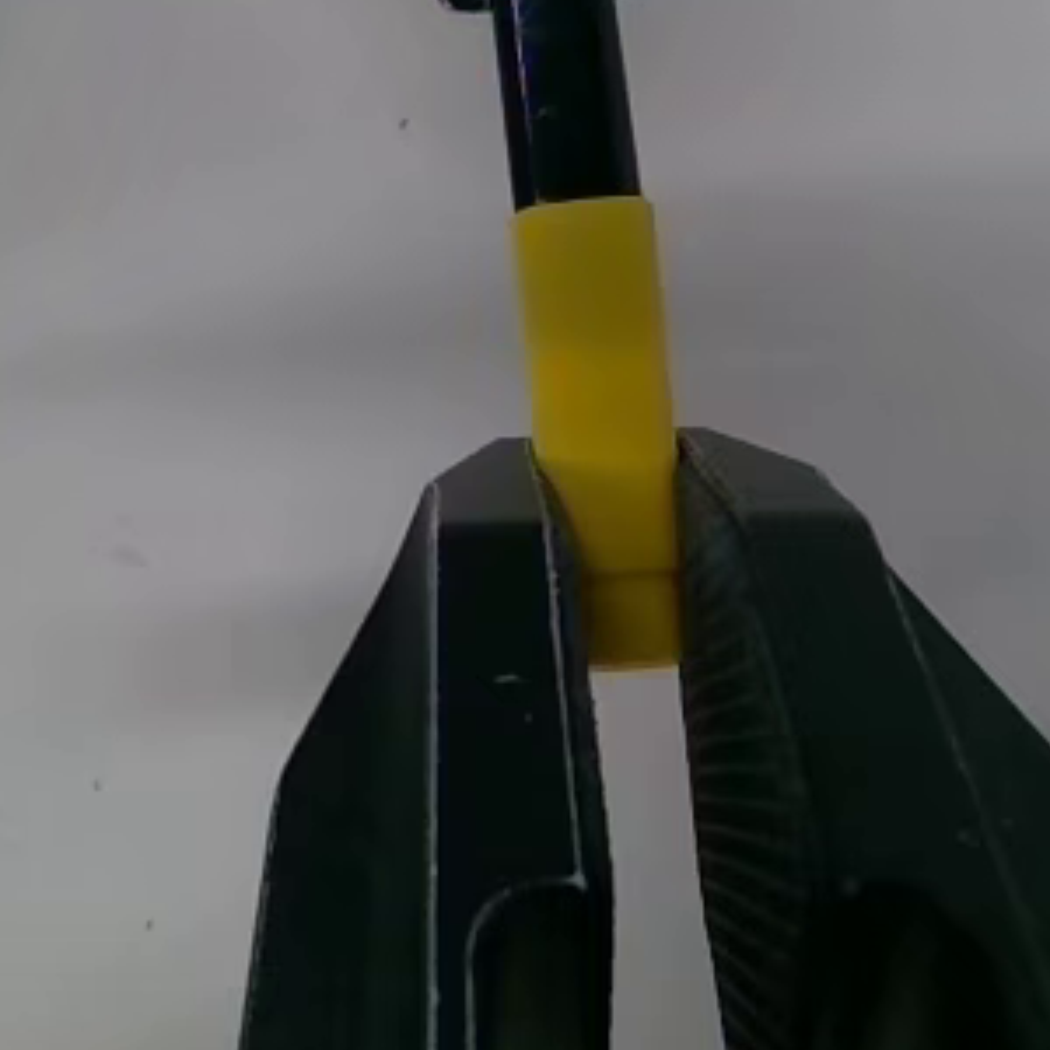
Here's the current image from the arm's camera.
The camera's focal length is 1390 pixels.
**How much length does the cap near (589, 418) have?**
I'd put the cap near (589, 418) at 0.031m.

